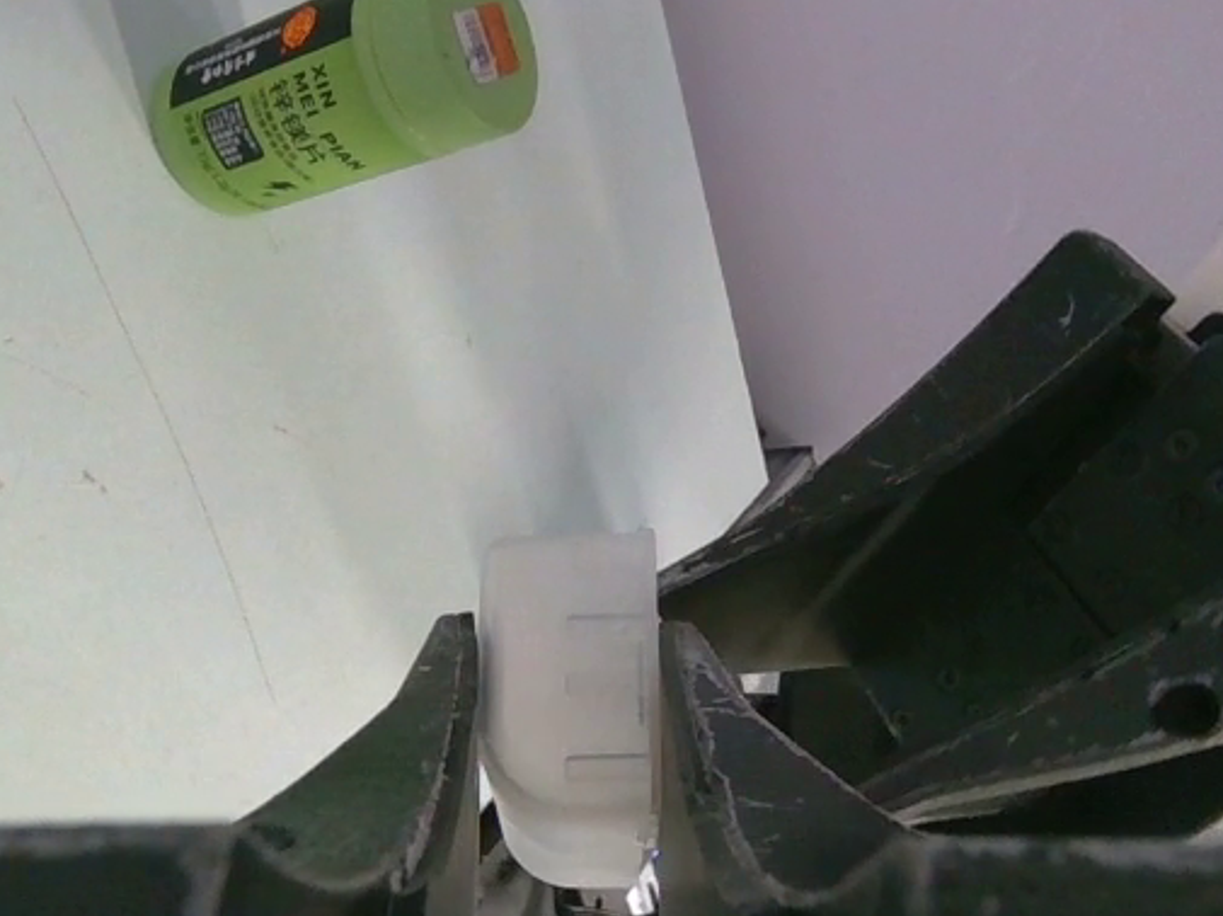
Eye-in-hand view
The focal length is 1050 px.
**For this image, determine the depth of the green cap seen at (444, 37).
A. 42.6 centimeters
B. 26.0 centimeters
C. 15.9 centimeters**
B

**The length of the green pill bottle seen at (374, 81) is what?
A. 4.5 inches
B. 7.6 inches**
A

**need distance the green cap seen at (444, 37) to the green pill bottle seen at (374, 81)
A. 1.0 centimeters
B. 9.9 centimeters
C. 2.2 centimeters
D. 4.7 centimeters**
C

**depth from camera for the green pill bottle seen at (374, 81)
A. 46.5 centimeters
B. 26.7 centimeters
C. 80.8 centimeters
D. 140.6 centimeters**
B

